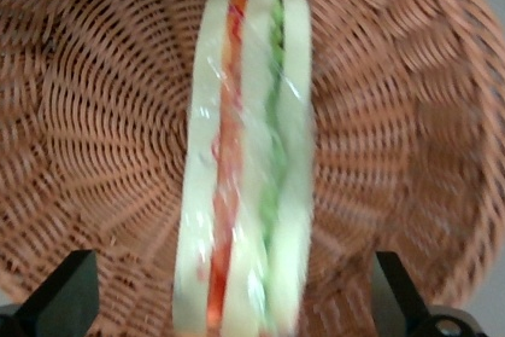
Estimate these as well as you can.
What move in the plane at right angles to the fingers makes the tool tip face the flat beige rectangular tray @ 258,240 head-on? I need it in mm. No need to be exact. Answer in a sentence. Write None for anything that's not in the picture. None
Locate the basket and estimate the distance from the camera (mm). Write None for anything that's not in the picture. 42,53, 267 mm
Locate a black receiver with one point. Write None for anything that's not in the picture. None
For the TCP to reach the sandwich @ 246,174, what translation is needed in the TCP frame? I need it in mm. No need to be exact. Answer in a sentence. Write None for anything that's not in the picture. You'd move 2 mm to the right, 24 mm up and 19 mm forward.
